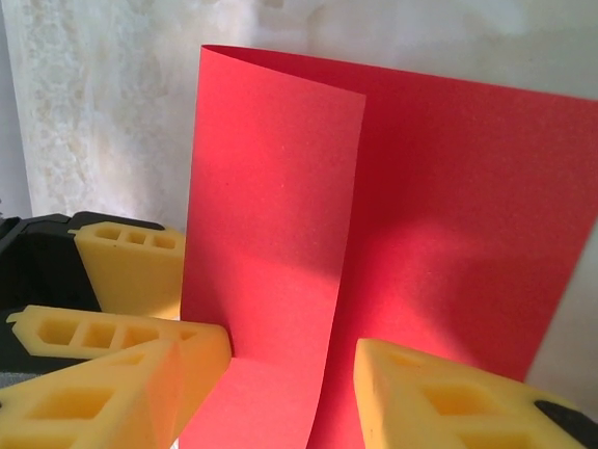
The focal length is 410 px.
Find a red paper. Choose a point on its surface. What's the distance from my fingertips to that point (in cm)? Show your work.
Where the fingertips would meet: at (268, 358), depth ≈ 9.3 cm
Red paper: at (463, 194), depth ≈ 8.7 cm
Forward = object depth − fingertip depth = 8.7 − 9.3 = -0.6 cm
Right of the fingertips ≈ 4.2 cm
Down from the fingertips ≈ -3.7 cm
Distance = √(forward² + right² + down²) = √((-0.6)² + 4.2² + (-3.7)²) = 5.6 cm
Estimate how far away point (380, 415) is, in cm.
7.4
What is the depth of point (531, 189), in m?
0.078
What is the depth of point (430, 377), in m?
0.071
